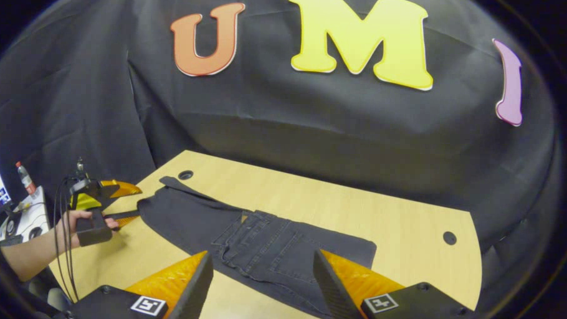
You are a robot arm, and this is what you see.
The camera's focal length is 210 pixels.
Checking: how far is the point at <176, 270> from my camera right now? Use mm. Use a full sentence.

Seen from the camera, the point at <176, 270> lies at a depth of 96 millimeters.

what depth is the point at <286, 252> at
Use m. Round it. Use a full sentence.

The distance between the lens and the point at <286, 252> is 0.36 meters.

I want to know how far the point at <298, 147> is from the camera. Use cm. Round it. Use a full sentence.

Measured from the camera, the point at <298, 147> is 58 centimeters away.

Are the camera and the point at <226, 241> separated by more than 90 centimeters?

No.

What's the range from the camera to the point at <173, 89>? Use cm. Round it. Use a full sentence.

The point at <173, 89> appears at a camera distance of 61 centimeters.

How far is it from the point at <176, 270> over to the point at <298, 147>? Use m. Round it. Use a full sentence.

The straight-line distance between the point at <176, 270> and the point at <298, 147> is 0.51 meters.

